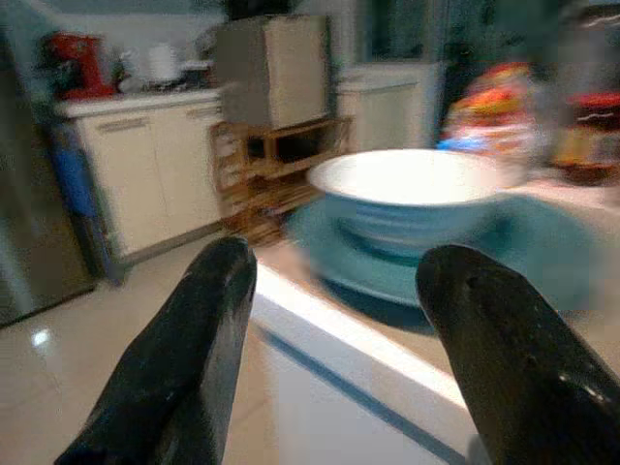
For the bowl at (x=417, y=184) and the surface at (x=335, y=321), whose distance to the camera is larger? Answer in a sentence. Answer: Of the bowl at (x=417, y=184) and the surface at (x=335, y=321), the camera is farther from the bowl at (x=417, y=184).
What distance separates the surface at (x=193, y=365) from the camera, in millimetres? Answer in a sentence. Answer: From the lens, the surface at (x=193, y=365) is about 59 mm away.
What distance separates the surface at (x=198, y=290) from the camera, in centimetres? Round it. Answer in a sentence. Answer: The range from the camera to the surface at (x=198, y=290) is 7 cm.
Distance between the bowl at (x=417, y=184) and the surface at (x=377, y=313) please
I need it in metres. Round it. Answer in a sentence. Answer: The Euclidean distance from the bowl at (x=417, y=184) to the surface at (x=377, y=313) measures 0.15 m.
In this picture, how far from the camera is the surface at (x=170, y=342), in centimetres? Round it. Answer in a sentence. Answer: Along the camera's viewing axis, the surface at (x=170, y=342) is 6 cm out.
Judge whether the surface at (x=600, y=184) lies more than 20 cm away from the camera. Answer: yes
